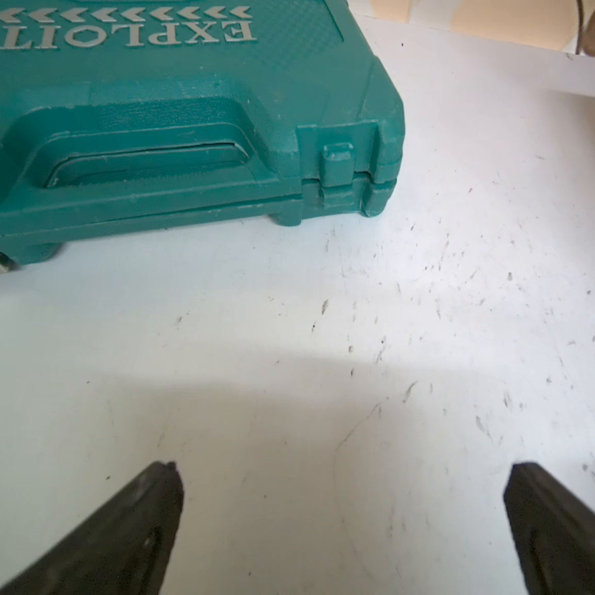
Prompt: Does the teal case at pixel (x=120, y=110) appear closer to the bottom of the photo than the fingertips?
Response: no

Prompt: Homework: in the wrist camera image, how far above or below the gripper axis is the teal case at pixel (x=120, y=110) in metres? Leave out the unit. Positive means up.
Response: +0.084

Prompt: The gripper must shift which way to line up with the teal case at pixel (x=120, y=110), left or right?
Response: left

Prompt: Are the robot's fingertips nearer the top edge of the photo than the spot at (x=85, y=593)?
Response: yes

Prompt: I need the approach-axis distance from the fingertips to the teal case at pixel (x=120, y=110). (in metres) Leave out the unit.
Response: 0.105

